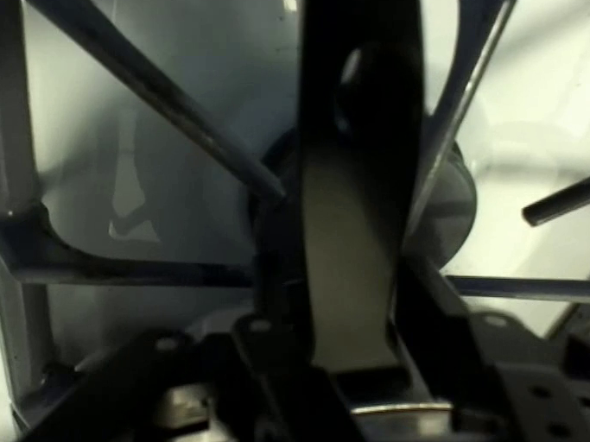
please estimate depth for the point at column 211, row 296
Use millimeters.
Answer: Approximately 260 mm
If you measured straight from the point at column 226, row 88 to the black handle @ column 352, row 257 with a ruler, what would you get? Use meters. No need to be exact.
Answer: Approximately 0.10 m
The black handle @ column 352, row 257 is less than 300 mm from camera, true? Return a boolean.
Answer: True
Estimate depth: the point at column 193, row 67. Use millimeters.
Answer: Approximately 198 mm
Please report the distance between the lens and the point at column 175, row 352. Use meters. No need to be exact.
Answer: Approximately 0.11 m
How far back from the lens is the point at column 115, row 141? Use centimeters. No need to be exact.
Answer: Approximately 21 cm
